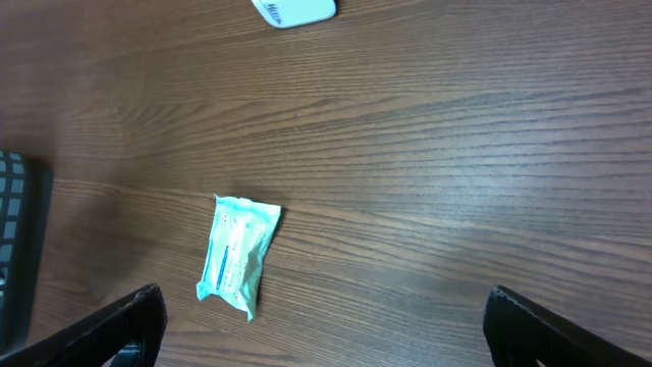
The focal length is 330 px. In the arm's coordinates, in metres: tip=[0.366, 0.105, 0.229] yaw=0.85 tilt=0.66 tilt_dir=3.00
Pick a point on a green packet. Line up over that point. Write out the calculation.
Green packet: at (246, 219)
Spot straight below the gripper: (421, 244)
Offset right in the picture ~ -0.186 m
Offset up in the picture ~ 0.023 m
Picture right, in the arm's axes = (cos(yaw), sin(yaw)) = (cos(0.85), sin(0.85)) = (0.660, 0.751)
Picture up, in the arm's axes = (-sin(yaw), cos(yaw)) = (-0.751, 0.660)
Move = offset right * picture right + offset up * picture up = -0.186 * (0.660, 0.751) + 0.023 * (-0.751, 0.660) = (-0.140, -0.125) m
Goal = tip + move = (0.366, 0.105) + (-0.140, -0.125) = (0.226, -0.020) m
Length of the move = sqrt((-0.140)**2 + (-0.125)**2) = 0.188 m
Already lined up (within 0.02 m)? 0.188 >= 0.02, so no
